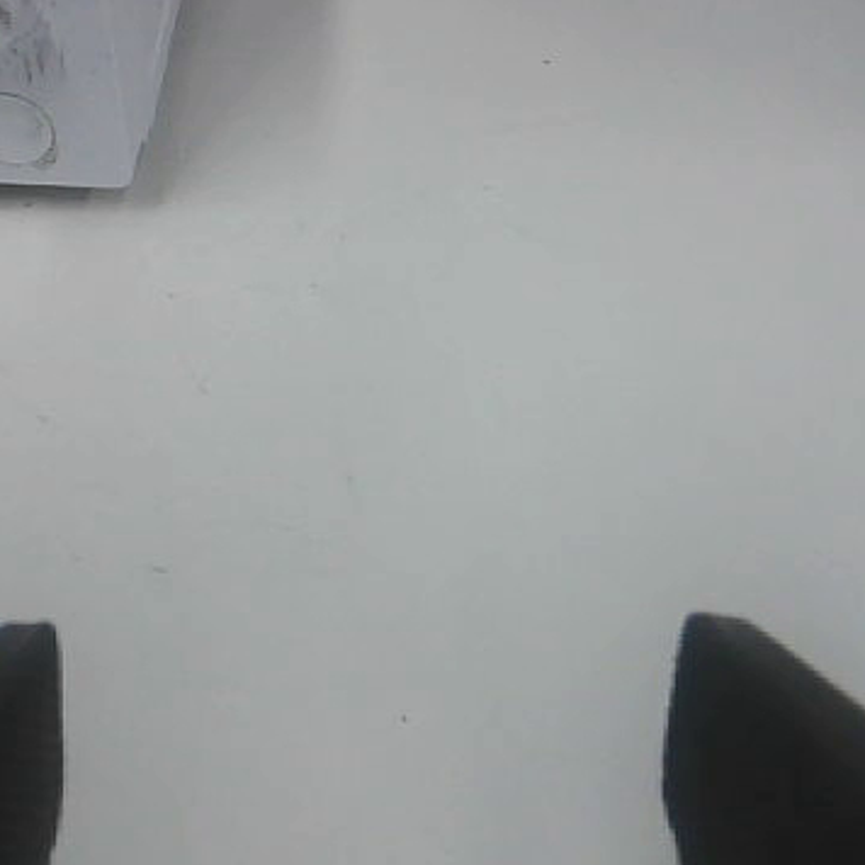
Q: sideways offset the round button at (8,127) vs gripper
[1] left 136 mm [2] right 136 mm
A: 1
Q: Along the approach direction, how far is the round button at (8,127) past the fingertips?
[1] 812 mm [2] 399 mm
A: 2
